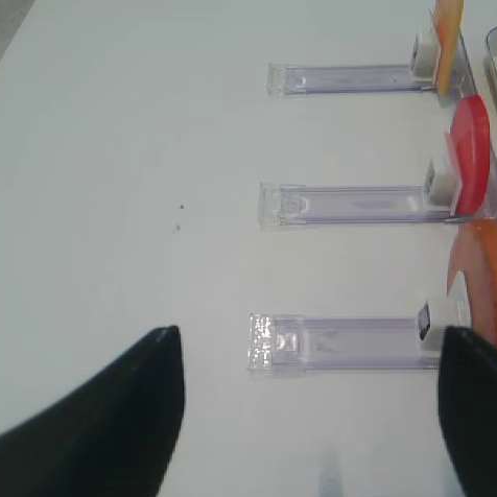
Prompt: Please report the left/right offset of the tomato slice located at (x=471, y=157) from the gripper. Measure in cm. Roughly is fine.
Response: right by 10

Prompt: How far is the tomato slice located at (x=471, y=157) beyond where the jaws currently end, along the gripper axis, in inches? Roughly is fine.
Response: 8

